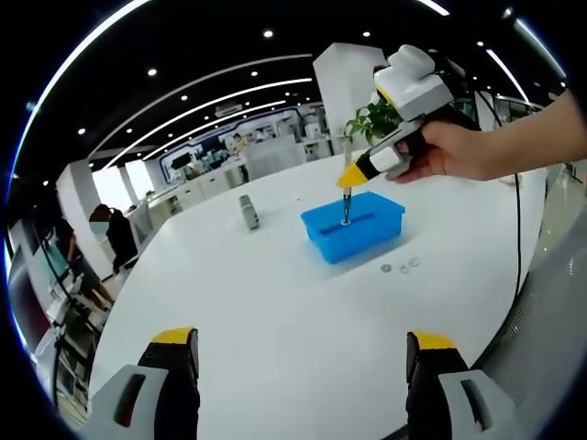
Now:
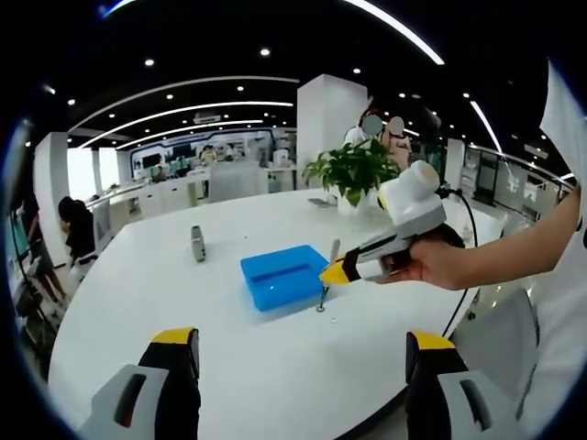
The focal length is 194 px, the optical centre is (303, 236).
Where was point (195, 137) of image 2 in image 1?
[221, 130]
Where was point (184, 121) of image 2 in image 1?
[206, 117]
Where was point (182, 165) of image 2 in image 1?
[214, 158]
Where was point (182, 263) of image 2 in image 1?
[234, 235]
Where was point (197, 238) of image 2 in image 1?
[247, 205]
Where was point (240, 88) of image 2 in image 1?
[254, 73]
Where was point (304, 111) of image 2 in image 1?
[325, 82]
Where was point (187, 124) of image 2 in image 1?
[210, 119]
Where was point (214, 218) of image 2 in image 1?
[260, 190]
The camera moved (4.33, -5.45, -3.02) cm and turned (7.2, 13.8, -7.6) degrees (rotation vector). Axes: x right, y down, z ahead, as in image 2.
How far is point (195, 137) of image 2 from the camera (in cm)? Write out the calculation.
In image 1: (221, 130)
Lens distortion: too large to triangulate
Estimated depth: about 441.5 cm
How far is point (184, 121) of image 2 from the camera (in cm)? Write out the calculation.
In image 1: (206, 117)
Lens distortion: too large to triangulate
Estimated depth: about 409.8 cm
